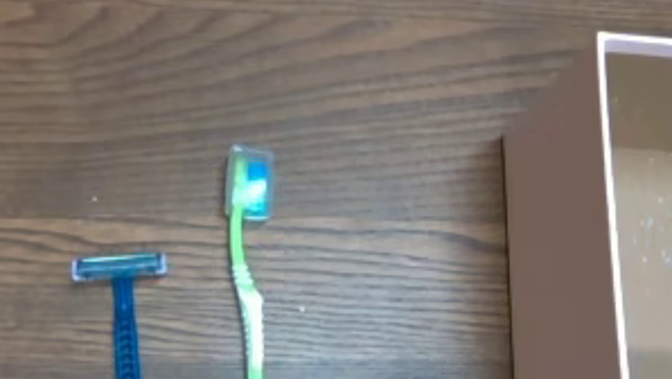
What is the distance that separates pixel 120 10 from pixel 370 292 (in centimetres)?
20.2

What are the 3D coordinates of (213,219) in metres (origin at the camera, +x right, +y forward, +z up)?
(-0.062, 0.366, -0.016)

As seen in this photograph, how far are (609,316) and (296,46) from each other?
22.0 centimetres

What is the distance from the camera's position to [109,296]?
1.127 feet

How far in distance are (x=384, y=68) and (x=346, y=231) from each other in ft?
0.318

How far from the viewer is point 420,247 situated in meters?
0.380

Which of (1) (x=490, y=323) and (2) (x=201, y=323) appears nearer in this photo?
(2) (x=201, y=323)

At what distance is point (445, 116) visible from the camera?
0.409 m

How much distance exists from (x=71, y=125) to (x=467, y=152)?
20.9cm

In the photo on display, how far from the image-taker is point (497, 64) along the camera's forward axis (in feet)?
1.399

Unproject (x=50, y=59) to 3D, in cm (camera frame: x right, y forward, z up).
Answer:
(-15.0, 38.1, 6.8)

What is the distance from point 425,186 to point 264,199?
3.39 inches

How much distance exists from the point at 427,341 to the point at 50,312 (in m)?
0.183

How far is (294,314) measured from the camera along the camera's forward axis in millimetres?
356

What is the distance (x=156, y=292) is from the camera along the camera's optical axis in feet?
1.143

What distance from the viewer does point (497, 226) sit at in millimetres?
391

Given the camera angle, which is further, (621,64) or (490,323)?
(490,323)

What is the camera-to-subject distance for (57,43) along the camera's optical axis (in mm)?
385

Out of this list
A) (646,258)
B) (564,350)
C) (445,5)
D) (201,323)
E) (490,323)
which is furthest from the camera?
(445,5)

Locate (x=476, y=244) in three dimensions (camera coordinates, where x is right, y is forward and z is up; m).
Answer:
(0.073, 0.386, -0.029)

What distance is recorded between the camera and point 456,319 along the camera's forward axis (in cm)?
37.0

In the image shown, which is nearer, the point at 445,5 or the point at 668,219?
the point at 668,219

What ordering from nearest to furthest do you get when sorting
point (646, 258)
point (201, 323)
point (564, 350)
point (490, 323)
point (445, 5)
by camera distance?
point (564, 350) < point (201, 323) < point (490, 323) < point (646, 258) < point (445, 5)
